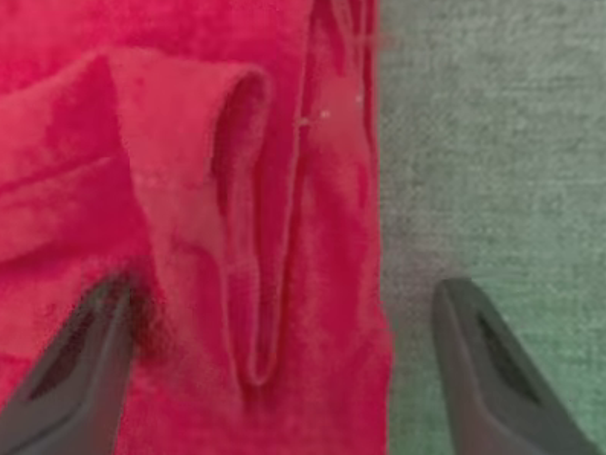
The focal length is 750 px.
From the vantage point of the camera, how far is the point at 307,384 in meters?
0.11

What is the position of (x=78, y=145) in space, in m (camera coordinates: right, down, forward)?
(-0.031, -0.011, 0.103)

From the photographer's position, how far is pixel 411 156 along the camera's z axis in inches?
4.10

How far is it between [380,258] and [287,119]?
24 mm

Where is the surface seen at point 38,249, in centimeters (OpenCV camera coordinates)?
(-3.9, 0.3, 11.1)

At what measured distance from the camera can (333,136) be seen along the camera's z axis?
101mm

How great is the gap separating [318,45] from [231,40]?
0.01 metres

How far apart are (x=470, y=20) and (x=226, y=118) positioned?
1.41 inches

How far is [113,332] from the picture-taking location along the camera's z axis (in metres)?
0.10

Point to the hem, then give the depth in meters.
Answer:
(353, 77), 0.101 meters

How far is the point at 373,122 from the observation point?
103 millimetres

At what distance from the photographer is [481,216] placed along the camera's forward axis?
0.10 meters

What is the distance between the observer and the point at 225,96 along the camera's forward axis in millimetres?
96

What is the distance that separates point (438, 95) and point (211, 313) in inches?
1.70

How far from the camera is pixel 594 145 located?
99mm
